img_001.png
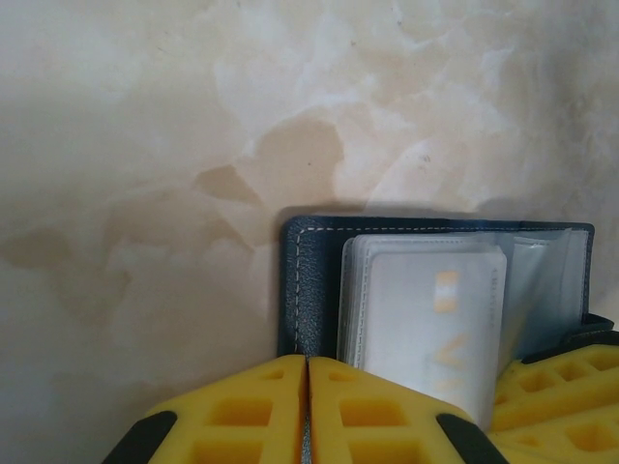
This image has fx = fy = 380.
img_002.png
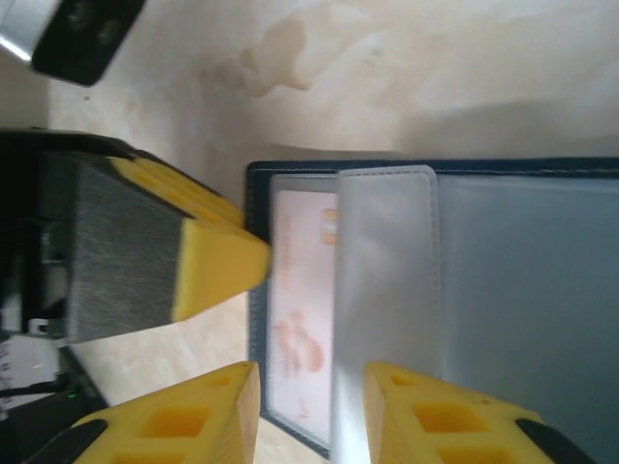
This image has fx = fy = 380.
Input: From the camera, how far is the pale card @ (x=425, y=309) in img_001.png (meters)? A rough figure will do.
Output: 0.10 metres
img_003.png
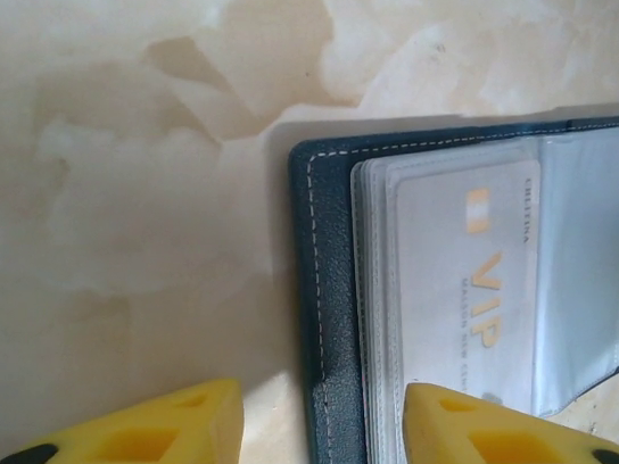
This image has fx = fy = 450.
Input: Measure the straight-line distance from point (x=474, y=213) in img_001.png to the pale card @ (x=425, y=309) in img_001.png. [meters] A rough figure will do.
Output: 0.05 metres
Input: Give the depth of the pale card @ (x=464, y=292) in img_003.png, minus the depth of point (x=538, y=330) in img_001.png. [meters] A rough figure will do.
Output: -0.04 metres
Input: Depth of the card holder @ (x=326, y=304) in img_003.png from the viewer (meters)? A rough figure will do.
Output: 0.10 metres
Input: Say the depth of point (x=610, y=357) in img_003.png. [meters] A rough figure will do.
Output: 0.17 metres
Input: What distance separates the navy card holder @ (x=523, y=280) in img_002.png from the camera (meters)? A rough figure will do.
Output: 0.09 metres
